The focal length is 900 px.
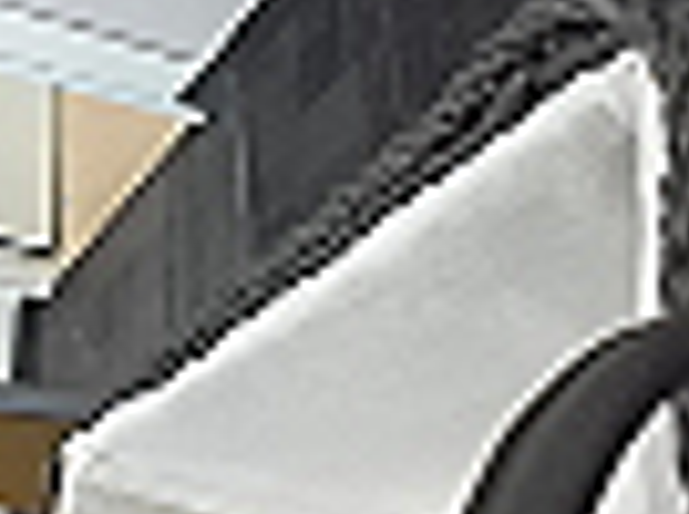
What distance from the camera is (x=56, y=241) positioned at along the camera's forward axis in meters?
3.394

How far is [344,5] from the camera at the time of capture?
2.011 m

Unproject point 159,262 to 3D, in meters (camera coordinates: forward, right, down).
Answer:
(2.625, -0.551, 0.016)

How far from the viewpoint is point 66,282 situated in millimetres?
3283

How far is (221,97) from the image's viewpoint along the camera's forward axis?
8.092 ft

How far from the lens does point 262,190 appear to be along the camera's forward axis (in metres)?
2.189

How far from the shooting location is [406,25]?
181.3 centimetres

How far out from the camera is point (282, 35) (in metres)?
2.222

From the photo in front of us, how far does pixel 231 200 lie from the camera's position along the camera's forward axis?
2305 mm

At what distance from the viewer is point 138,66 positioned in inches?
89.26
